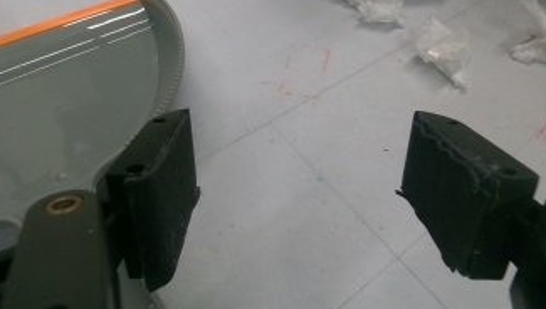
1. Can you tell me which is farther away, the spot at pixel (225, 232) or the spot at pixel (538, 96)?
I think the spot at pixel (538, 96).
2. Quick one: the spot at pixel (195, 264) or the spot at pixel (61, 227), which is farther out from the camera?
The spot at pixel (195, 264) is farther.
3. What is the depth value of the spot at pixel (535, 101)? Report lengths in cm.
21.2cm or so.
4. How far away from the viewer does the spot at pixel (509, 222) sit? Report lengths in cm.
The camera is 7.6cm from the spot at pixel (509, 222).
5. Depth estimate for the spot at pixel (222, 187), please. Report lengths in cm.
Maybe 17.4cm.
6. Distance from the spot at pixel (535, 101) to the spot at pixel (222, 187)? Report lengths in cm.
Roughly 18.8cm in a straight line.
